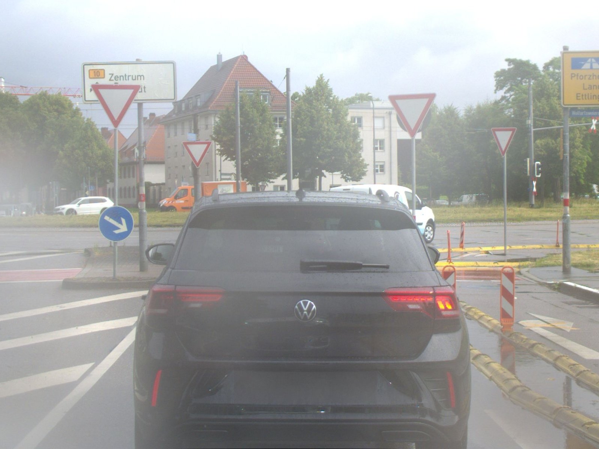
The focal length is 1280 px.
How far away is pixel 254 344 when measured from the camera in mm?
6295

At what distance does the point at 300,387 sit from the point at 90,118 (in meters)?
19.6

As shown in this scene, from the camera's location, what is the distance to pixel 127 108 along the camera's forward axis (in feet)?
69.7

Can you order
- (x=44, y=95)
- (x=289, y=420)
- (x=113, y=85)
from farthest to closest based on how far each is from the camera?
(x=44, y=95), (x=113, y=85), (x=289, y=420)

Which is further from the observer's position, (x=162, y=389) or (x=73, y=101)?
(x=73, y=101)

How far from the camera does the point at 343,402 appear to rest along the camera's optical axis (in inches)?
245

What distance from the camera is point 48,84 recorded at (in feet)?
82.1

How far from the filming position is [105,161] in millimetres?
21122

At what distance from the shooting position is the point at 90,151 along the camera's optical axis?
2521 centimetres

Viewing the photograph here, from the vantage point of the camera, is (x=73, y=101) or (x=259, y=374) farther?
(x=73, y=101)

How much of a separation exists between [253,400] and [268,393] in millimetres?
105

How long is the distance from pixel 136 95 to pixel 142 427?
1540 cm

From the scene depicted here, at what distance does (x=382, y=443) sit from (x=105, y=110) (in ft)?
51.3

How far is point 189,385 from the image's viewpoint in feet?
20.6

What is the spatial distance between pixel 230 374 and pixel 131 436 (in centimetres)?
56

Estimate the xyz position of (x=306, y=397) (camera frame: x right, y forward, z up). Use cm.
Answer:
(4, 621, -83)

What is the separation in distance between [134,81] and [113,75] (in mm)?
425

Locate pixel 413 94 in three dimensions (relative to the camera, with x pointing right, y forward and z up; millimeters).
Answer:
(1911, 21482, 2157)

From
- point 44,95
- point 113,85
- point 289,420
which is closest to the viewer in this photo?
point 289,420

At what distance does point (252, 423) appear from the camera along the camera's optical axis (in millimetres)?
6153

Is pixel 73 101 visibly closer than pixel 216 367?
No

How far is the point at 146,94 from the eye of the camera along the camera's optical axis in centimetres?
2117

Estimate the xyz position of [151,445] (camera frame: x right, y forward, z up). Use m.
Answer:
(-0.72, 6.21, -1.07)
